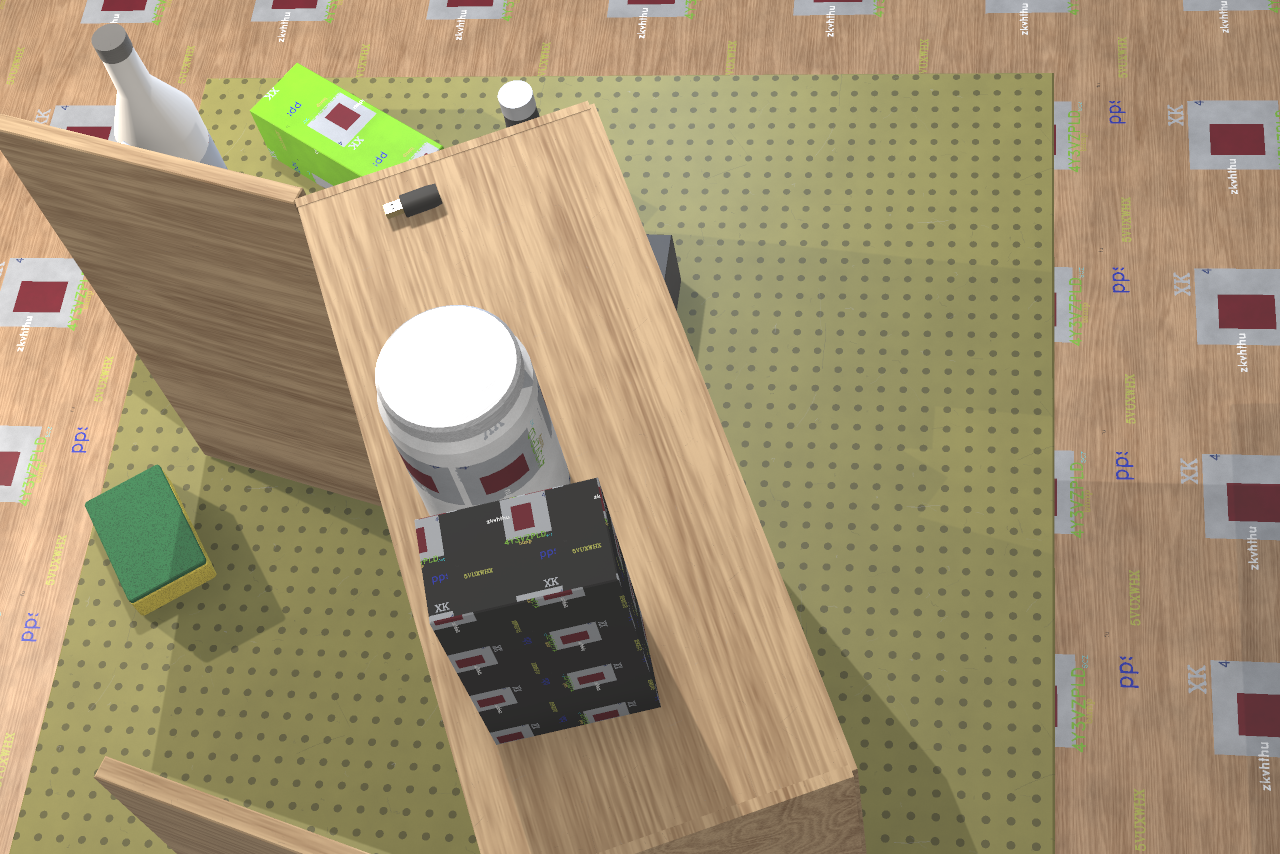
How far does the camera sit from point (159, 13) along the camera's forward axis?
3085 mm

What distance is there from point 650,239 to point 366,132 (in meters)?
0.309

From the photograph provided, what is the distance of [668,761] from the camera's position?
1.107m

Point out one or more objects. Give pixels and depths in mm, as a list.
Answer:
- sponge (150,540): 1749 mm

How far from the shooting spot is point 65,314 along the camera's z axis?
282.5 cm

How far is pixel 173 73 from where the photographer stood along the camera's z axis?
3.021 metres

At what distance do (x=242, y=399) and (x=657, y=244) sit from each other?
0.392 meters

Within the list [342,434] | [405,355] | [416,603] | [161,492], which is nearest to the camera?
[405,355]

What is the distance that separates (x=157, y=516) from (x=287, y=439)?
148 millimetres

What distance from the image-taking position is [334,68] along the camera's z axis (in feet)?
9.789

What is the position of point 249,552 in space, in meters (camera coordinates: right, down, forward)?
(-0.346, 0.111, 1.769)

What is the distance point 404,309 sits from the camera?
4.198ft

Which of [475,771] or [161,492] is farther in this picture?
[161,492]

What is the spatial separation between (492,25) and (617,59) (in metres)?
0.208

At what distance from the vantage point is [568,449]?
1.213 metres

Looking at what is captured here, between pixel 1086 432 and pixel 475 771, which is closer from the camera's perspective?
pixel 475 771

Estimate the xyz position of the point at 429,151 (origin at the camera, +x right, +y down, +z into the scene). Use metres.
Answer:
(-0.197, -0.258, 1.869)

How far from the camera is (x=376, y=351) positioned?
1267mm
